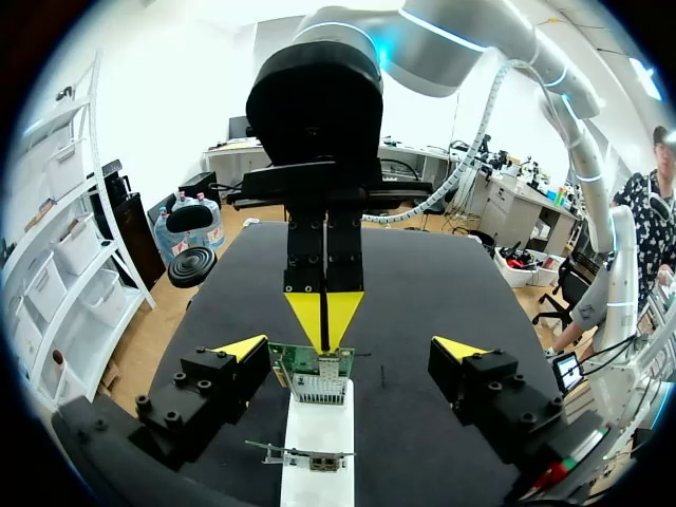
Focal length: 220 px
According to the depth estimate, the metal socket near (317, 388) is 18.9 cm from the camera.
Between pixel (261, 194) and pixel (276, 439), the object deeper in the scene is pixel (276, 439).
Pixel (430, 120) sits 227.3 cm from the camera.
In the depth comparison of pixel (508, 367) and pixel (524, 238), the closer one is pixel (508, 367).
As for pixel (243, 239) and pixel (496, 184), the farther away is pixel (496, 184).
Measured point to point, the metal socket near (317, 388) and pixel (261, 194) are 17.9 cm apart.
